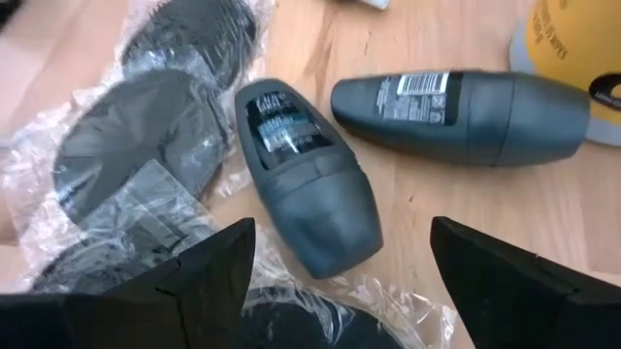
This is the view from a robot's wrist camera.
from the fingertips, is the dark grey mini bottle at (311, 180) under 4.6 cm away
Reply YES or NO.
YES.

